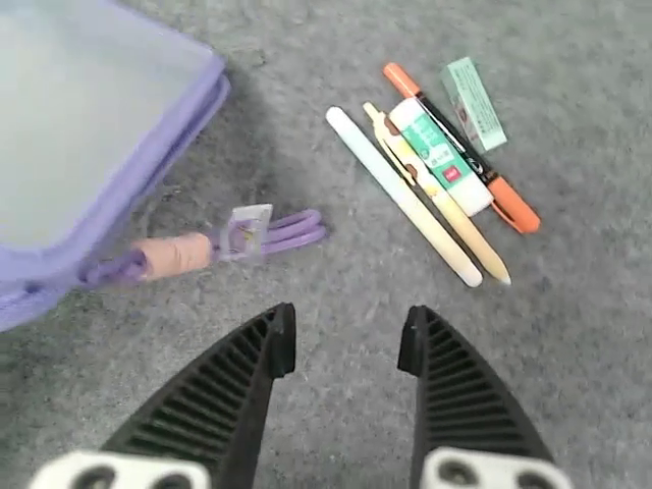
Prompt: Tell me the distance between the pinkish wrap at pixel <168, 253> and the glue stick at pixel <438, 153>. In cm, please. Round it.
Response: 17 centimeters.

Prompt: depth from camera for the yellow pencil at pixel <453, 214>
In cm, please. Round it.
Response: 29 centimeters.

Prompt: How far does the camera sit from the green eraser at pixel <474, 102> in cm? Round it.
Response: 29 centimeters.

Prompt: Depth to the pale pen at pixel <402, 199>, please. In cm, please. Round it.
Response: 29 centimeters.

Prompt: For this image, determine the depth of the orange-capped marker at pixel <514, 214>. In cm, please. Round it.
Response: 29 centimeters.

